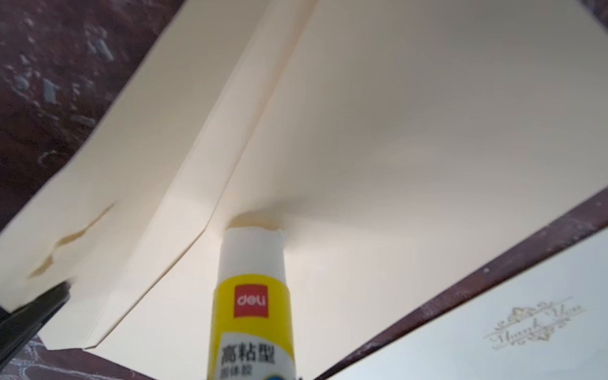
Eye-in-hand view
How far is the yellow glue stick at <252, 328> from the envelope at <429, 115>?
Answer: ~7.5 centimeters
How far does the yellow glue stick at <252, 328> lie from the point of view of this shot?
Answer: ~9.0 centimeters
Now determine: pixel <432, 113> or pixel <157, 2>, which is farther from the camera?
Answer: Pixel <432, 113>
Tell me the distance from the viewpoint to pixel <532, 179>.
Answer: ~12.0 centimeters
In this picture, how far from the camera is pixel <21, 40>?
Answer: ~8.7 centimeters
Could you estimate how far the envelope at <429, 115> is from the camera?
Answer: ~10.6 centimeters
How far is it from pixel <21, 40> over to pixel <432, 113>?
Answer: ~11.8 centimeters
